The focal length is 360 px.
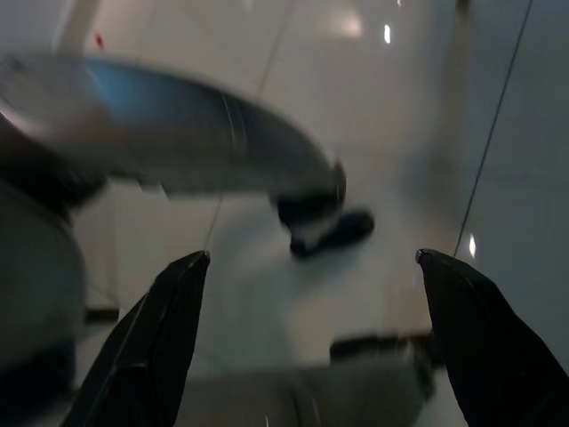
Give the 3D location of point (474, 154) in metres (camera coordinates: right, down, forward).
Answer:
(0.348, -0.101, 0.659)

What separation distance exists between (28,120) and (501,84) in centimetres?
74.2

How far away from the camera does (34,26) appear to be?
0.947 metres

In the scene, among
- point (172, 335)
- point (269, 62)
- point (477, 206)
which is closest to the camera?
point (172, 335)

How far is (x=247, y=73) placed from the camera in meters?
0.870

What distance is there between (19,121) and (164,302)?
0.173m

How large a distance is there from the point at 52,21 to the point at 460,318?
3.963ft

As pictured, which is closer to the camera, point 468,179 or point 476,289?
point 476,289

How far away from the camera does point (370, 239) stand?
70.7 cm

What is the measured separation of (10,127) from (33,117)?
1.3 centimetres

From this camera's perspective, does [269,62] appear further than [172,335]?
Yes

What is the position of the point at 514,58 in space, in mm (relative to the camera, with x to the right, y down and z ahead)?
(425, -280, 665)

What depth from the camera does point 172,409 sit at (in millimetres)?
80

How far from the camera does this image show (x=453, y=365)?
89 mm

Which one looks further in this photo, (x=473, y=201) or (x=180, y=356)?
(x=473, y=201)

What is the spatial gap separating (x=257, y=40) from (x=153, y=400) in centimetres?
92.8

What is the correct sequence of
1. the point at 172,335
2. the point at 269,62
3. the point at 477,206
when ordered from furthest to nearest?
the point at 269,62, the point at 477,206, the point at 172,335

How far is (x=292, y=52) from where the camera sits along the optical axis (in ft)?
2.825

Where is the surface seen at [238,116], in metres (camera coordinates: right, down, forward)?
(-0.031, -0.064, 0.246)

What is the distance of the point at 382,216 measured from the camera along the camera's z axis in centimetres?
70.4

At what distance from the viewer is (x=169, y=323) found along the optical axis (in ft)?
0.258

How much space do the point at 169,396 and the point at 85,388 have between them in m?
0.020

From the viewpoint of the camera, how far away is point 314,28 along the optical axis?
0.859m
